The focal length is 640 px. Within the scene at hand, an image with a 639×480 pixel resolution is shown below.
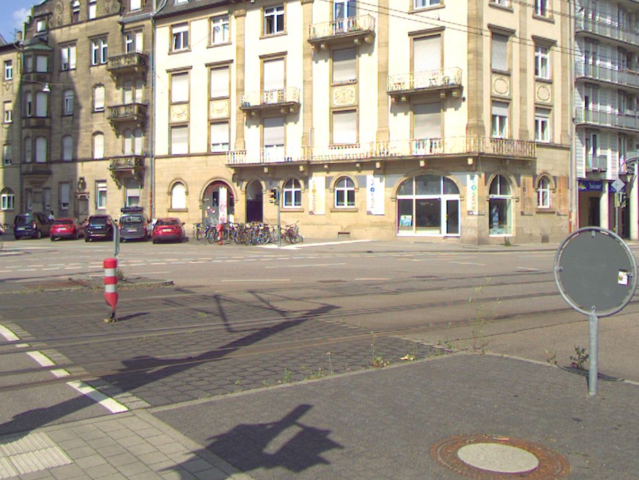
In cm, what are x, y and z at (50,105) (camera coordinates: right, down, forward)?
(-2198, -1053, 5008)

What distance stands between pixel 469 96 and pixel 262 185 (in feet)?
45.5

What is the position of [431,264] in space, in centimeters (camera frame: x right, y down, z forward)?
(305, 64, 1819)

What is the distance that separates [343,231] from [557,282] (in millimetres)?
33437

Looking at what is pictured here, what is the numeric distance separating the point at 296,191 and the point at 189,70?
36.6ft

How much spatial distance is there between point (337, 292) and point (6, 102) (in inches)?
2018

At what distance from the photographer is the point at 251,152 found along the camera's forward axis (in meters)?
41.3

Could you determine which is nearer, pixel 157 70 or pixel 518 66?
pixel 518 66

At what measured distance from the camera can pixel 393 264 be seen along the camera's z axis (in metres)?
18.0

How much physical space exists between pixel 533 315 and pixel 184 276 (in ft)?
24.0

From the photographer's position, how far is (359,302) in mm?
10262

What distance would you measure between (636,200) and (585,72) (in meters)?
17.9

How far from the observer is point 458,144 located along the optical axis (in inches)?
1387

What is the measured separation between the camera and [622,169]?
149 feet

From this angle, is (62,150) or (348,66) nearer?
(348,66)

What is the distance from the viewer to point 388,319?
888 cm

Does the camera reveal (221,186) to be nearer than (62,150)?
Yes

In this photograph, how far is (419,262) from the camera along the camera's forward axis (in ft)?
62.4

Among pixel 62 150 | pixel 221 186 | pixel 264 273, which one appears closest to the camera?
pixel 264 273

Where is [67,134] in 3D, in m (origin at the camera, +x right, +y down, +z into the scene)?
(-20.31, -8.14, 49.63)

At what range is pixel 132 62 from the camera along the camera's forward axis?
147 feet

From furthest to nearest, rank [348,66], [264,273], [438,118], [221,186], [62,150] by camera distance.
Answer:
[62,150]
[221,186]
[348,66]
[438,118]
[264,273]

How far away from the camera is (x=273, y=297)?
10.8 meters
